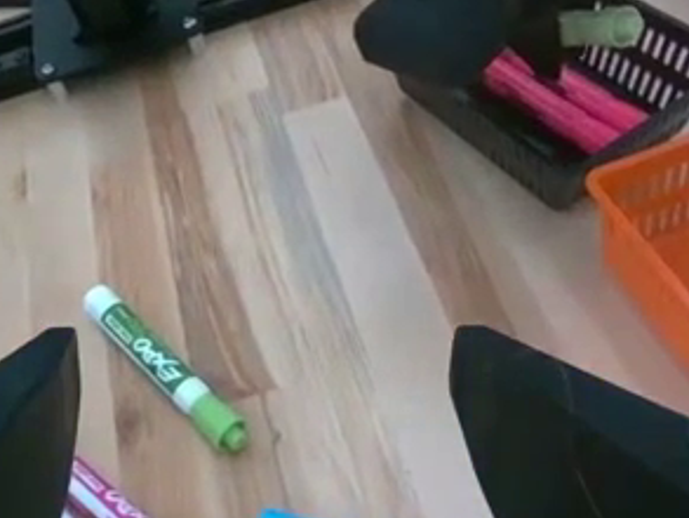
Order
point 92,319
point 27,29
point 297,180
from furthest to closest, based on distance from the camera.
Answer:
point 27,29 > point 297,180 > point 92,319

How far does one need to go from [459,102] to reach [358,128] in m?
0.07

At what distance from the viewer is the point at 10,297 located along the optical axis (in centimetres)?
42.6

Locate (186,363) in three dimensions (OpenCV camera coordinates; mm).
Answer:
(-82, 55, 393)

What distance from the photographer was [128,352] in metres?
0.39

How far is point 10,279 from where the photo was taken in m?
0.43

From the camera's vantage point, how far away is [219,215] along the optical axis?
1.465 feet

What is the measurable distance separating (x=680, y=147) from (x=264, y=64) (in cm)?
26.2

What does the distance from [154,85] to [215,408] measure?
260 millimetres

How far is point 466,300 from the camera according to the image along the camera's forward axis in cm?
40.0

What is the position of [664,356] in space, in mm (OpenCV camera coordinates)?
(139, 43, 376)

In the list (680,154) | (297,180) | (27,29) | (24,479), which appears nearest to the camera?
(24,479)

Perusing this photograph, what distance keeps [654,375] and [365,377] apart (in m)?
0.12

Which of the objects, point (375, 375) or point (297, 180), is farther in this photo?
point (297, 180)

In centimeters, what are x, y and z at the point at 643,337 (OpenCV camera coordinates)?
(13.2, 3.5, 38.1)

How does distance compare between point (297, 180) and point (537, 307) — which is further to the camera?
point (297, 180)

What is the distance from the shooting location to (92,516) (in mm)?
339

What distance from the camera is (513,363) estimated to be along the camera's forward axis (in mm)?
97

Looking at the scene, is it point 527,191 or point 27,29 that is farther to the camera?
point 27,29

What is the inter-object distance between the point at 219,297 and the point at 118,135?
0.509ft

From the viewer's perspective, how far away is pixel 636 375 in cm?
37.1

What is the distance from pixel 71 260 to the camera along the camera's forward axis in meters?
0.44

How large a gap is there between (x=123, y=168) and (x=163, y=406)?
0.563 ft
